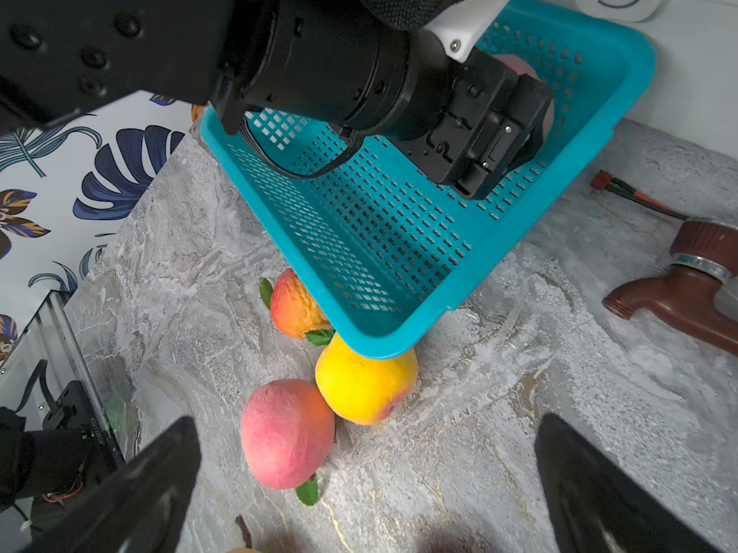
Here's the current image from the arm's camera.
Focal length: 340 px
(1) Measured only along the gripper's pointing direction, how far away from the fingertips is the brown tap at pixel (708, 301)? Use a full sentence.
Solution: In the pointing direction, the distance still to close between the jaws and the brown tap at pixel (708, 301) is 12.1 centimeters.
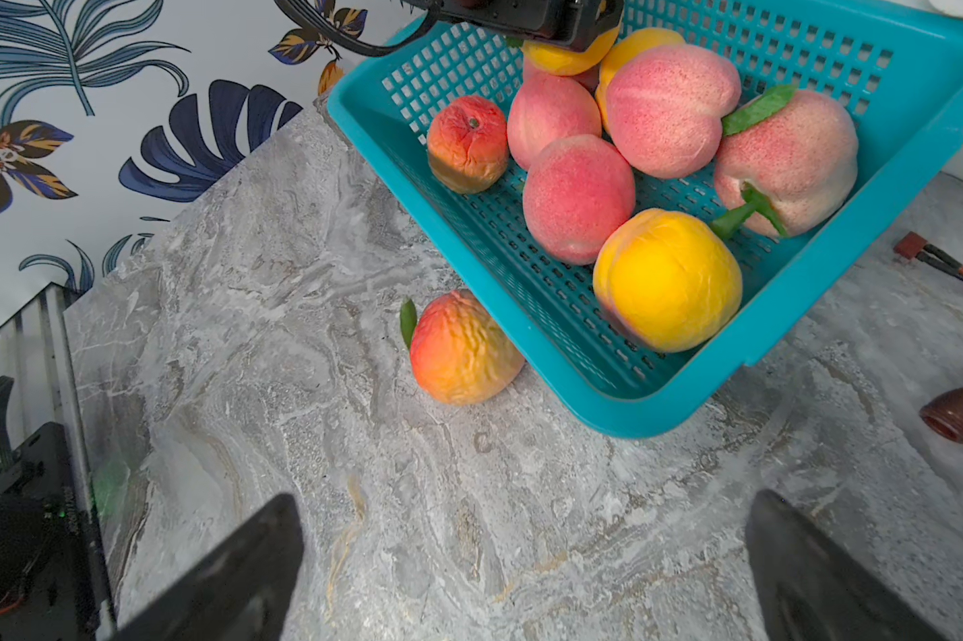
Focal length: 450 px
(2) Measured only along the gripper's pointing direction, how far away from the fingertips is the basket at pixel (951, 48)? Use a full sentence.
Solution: In the pointing direction, the distance still to close between the jaws and the basket at pixel (951, 48) is 18.0 centimeters.
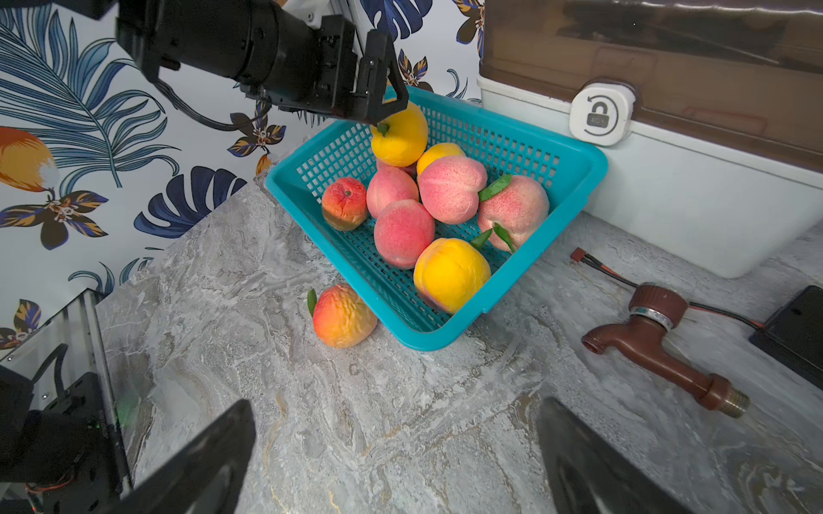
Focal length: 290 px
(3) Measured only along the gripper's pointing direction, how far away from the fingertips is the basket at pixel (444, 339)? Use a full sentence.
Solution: In the pointing direction, the distance still to close between the jaws and the basket at pixel (444, 339) is 10.6 centimeters.
